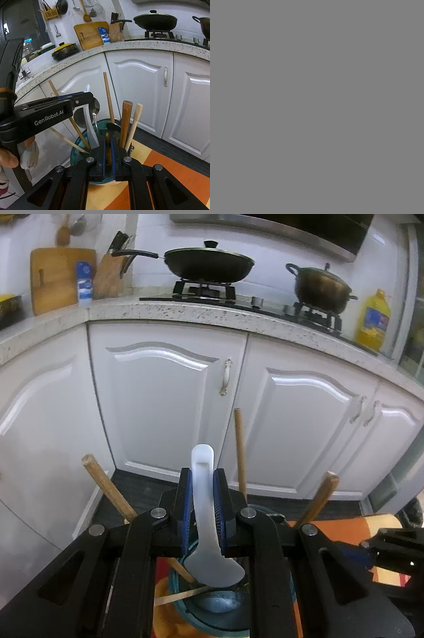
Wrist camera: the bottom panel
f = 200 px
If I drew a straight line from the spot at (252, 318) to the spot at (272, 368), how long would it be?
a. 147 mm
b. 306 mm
a.
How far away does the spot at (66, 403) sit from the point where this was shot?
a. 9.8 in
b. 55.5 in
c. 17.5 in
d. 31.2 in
c.
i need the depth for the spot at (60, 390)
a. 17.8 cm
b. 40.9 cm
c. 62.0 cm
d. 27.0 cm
b.
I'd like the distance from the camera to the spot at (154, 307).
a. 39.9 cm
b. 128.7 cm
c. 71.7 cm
a.
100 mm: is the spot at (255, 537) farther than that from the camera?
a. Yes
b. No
b.
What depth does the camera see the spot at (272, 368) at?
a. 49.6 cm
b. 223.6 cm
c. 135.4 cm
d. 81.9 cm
a.
